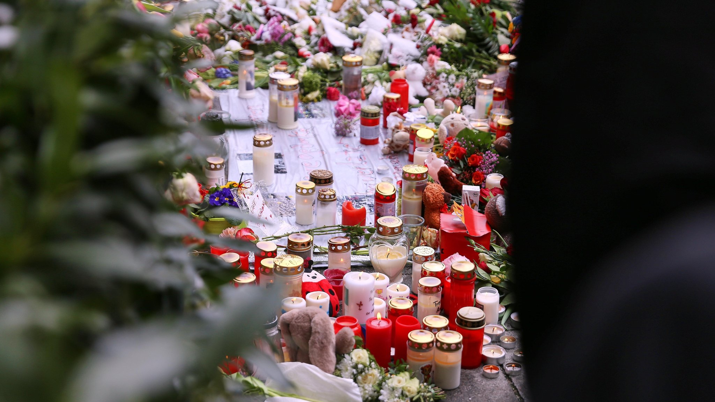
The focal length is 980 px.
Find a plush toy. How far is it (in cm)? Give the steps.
Position in the image: (315, 338)
Endpoints: (280, 318), (347, 353)
Size in the image = √((347 − 280)² + (353 − 318)²) = 76 px
Physical size ≈ 16.5 cm
Depth = focal length × physical size ÷ size in the image = 980 × 16.5 ÷ 76 = 212.8 cm
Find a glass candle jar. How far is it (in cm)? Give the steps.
Position in the image: (461, 288)
Endpoints: (452, 327), (465, 260)
Size in the image = √((465 − 452)² + (327 − 260)²) = 68 px
Physical size ≈ 16.6 cm
Depth = focal length × physical size ÷ size in the image = 980 × 16.6 ÷ 68 = 239.2 cm
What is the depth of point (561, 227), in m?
1.212
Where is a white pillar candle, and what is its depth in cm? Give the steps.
Position in the image: (358, 295)
Endpoints: (356, 271), (361, 323)
Size in the image = √((361 − 356)² + (323 − 271)²) = 52 px
Physical size ≈ 12.6 cm
Depth = focal length × physical size ÷ size in the image = 980 × 12.6 ÷ 52 = 237.5 cm
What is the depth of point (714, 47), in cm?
117.8
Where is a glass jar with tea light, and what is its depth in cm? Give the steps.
Position in the image: (389, 248)
Endpoints: (387, 216), (391, 283)
Size in the image = √((391 − 387)² + (283 − 216)²) = 67 px
Physical size ≈ 17.5 cm
Depth = focal length × physical size ÷ size in the image = 980 × 17.5 ÷ 67 = 256.0 cm
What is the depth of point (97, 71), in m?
1.183
